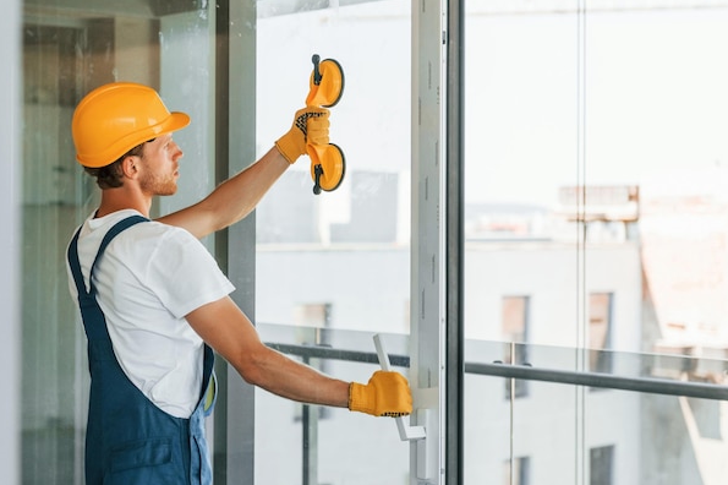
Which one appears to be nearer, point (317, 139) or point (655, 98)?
point (317, 139)

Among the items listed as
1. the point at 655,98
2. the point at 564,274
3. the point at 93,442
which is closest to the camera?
the point at 93,442

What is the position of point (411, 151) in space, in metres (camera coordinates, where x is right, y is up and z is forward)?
(0.10, 0.18, 2.01)

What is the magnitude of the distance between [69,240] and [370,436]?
82cm

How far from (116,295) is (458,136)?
774 mm

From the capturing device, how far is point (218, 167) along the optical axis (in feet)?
7.60

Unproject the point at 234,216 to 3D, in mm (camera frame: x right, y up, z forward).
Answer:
(-282, 57, 2179)

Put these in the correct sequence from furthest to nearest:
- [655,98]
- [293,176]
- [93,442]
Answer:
[655,98]
[293,176]
[93,442]

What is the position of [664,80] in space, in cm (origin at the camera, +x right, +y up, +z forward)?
(152, 82, 505)

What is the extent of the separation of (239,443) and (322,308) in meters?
0.38

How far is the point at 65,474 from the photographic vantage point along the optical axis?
2312 mm

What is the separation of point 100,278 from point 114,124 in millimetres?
308

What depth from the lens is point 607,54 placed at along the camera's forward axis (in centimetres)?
542

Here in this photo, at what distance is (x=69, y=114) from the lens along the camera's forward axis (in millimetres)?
2275

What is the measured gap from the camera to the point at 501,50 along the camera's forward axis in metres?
6.35

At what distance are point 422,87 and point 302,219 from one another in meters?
0.45

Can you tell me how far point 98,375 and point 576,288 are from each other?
15.9 feet

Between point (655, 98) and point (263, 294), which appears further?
point (655, 98)

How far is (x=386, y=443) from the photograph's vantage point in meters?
2.23

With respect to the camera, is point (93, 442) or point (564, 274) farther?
point (564, 274)

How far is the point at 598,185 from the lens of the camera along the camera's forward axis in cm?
562

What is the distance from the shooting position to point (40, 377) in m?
2.29

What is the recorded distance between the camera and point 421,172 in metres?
1.99
